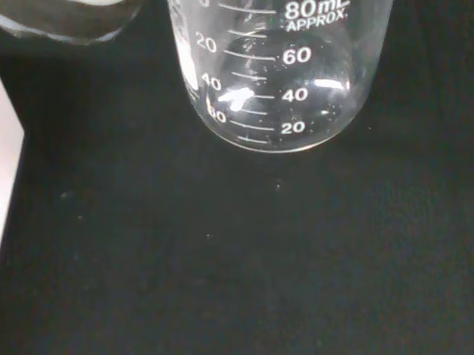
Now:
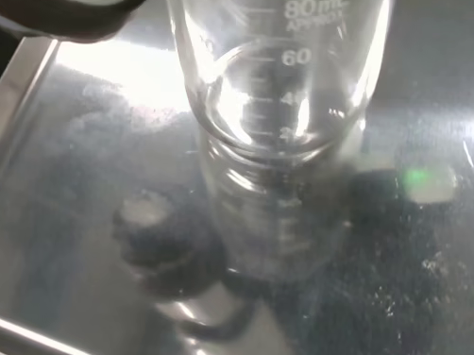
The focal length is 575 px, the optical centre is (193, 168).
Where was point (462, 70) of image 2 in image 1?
out of view
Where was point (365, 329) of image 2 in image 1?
out of view
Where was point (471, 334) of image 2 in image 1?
out of view
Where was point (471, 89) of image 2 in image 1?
out of view
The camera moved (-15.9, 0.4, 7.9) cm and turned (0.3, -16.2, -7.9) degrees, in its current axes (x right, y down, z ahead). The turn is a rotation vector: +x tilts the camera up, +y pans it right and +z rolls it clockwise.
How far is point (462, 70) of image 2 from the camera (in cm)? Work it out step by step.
Same point in image 1: out of view, so can't triangulate
Depth by eye: about 16.1 cm
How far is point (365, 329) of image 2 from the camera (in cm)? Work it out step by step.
Same point in image 1: out of view, so can't triangulate
Depth by eye: about 12.9 cm
